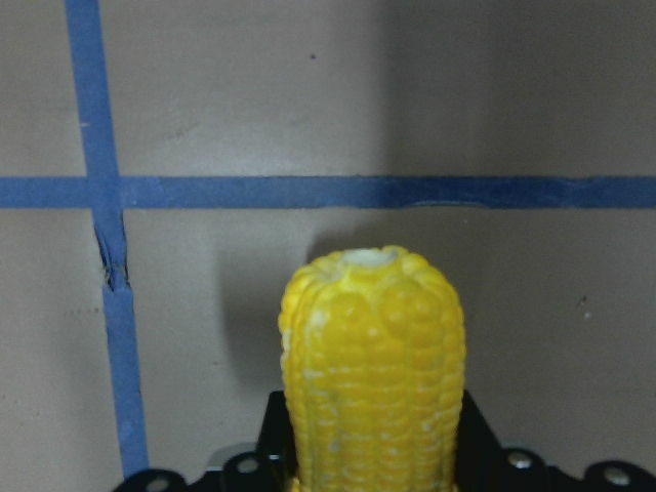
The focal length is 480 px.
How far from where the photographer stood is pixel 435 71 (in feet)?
0.452

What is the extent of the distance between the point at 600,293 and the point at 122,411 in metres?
0.166

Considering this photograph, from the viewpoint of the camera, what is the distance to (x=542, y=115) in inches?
5.53

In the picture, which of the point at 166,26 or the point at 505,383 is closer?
the point at 166,26

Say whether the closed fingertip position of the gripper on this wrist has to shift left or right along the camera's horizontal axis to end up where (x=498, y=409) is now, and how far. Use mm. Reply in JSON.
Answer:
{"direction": "right", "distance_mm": 46}

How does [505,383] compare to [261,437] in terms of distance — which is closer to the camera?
[261,437]

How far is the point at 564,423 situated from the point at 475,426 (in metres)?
0.057

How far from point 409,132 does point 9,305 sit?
14.1 cm

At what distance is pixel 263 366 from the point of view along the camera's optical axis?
0.528 feet

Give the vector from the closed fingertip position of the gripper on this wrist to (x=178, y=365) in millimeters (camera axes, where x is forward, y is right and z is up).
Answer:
(1, -64, 18)

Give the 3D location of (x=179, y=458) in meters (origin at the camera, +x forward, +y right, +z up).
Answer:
(0.170, -0.054, -0.075)

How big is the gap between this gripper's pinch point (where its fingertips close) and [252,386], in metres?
0.040

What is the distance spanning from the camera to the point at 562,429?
0.545 feet

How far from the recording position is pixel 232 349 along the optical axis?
15.9cm

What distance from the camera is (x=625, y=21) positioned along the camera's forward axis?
0.134 metres

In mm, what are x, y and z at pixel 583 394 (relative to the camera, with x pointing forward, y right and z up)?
(163, 87, -50)

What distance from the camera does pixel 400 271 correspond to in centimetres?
12.9

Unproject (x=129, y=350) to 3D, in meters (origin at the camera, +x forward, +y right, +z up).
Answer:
(0.160, -0.068, -0.034)

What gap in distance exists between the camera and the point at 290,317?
133 mm

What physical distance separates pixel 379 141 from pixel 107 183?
0.084 m

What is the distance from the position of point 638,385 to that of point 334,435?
11.0cm

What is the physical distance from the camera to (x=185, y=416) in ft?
0.544

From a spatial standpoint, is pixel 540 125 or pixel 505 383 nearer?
pixel 540 125

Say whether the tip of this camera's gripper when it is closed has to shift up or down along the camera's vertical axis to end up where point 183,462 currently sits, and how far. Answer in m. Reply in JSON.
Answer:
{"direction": "down", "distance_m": 0.020}

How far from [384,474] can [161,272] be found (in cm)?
9.1
